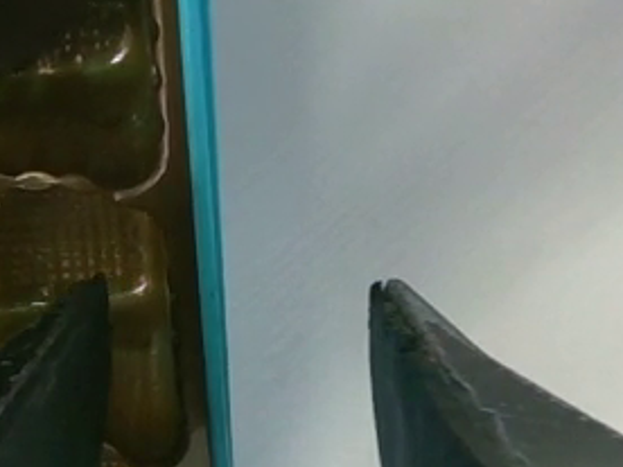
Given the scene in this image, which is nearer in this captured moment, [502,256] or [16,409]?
[16,409]

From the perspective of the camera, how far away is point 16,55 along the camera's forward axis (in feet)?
0.552

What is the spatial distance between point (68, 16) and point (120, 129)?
0.022 metres

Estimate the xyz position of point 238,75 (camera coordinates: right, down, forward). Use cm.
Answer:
(-1.3, -2.8, 17.2)

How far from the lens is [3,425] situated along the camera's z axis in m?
0.088

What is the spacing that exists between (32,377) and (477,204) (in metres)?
0.110

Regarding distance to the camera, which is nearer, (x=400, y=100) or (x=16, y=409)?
(x=16, y=409)

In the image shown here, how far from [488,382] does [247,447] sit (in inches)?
4.37

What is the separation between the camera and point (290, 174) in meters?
0.182

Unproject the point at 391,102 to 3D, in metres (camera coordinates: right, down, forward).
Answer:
(0.014, -0.024, 0.179)

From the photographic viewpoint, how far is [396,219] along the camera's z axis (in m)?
0.189

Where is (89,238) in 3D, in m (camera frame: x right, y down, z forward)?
(-0.042, 0.001, 0.180)

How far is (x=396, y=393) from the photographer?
0.412 ft

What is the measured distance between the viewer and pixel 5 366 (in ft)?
0.343

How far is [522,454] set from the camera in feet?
0.272

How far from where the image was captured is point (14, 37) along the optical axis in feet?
0.547

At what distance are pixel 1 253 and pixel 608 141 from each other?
0.116 metres

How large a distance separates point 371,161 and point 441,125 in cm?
1.5

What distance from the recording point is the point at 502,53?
17.9 cm
